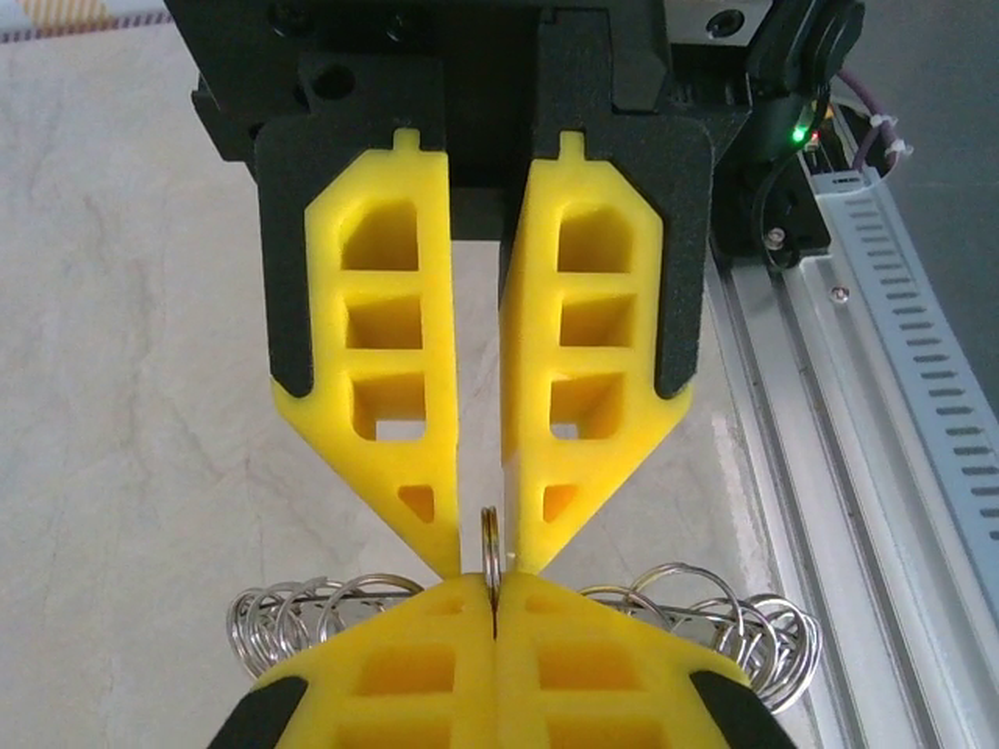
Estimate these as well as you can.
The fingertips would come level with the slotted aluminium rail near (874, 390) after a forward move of 229 millimetres.
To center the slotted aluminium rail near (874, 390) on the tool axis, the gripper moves 211 millimetres right and 81 millimetres down.
